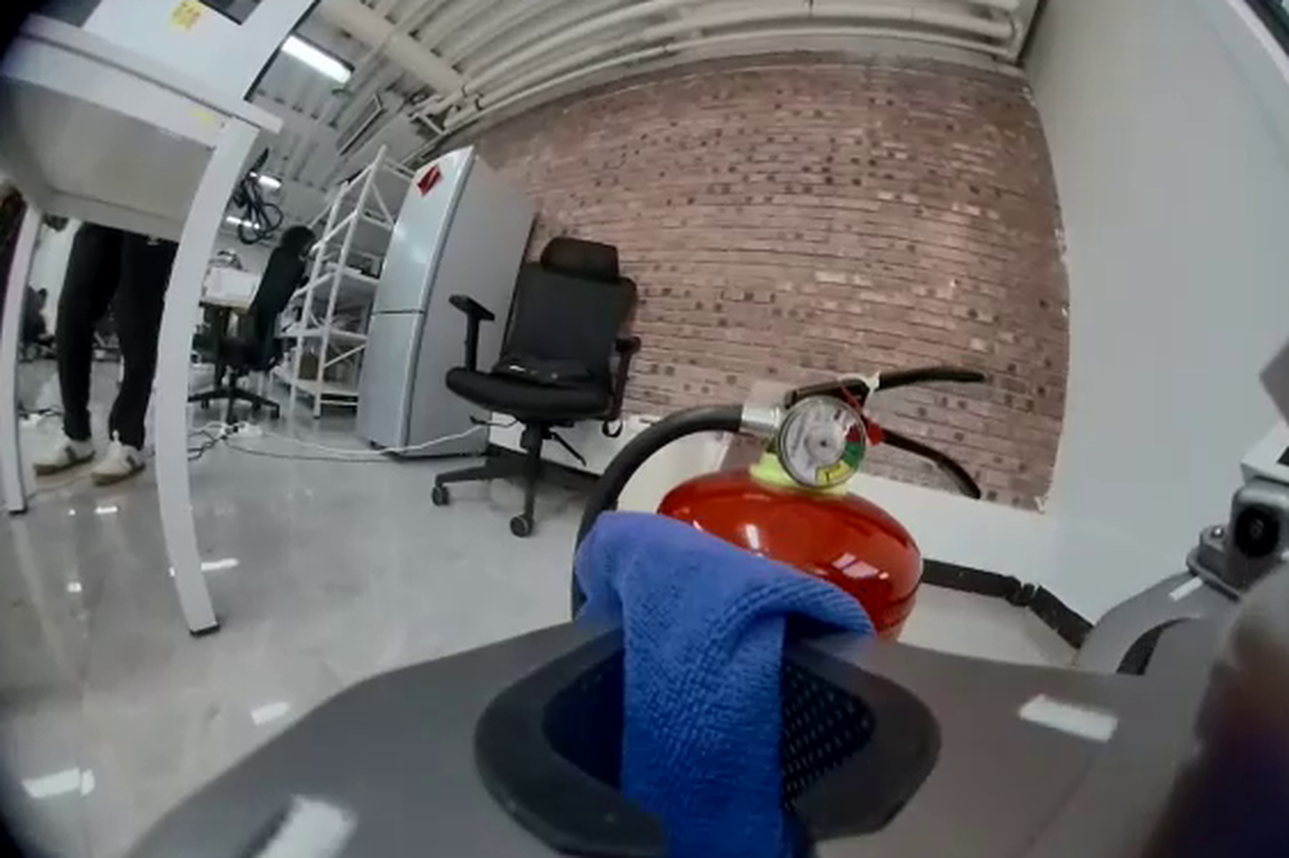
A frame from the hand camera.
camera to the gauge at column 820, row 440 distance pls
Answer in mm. 130 millimetres
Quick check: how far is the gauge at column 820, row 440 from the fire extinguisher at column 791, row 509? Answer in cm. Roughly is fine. 3 centimetres
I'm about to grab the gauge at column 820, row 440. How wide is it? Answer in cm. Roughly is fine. 3 centimetres
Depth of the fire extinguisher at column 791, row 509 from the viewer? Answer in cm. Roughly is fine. 13 centimetres
